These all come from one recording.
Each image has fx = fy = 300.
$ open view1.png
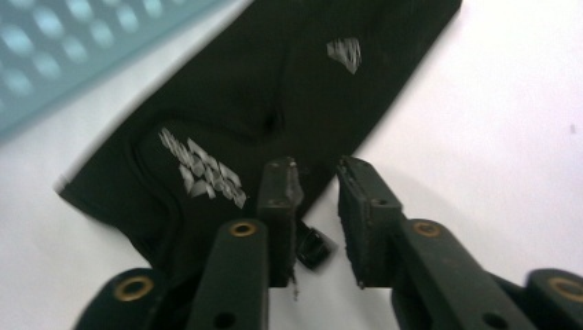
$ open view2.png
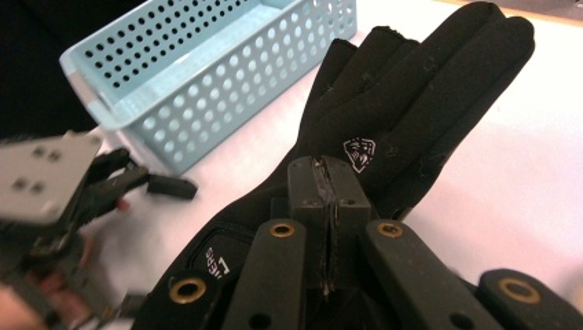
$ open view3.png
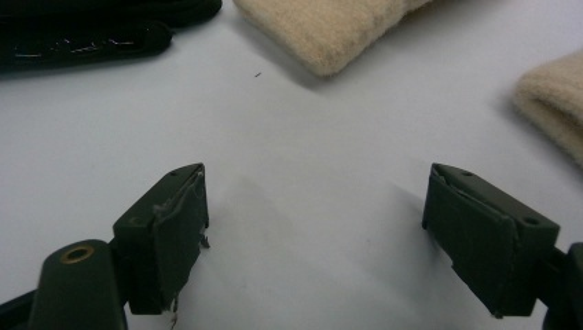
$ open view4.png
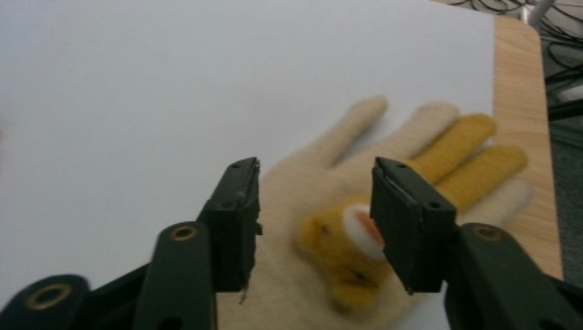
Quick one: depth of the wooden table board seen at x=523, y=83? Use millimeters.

235 millimeters

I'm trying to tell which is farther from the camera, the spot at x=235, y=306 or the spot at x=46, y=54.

the spot at x=46, y=54

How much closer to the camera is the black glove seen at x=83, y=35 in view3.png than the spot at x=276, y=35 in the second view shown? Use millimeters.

140 millimeters

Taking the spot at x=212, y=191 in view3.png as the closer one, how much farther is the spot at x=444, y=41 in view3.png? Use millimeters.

41 millimeters

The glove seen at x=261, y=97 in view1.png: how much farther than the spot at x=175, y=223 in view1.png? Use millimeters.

27 millimeters

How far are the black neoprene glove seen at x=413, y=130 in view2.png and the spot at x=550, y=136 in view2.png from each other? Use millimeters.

196 millimeters

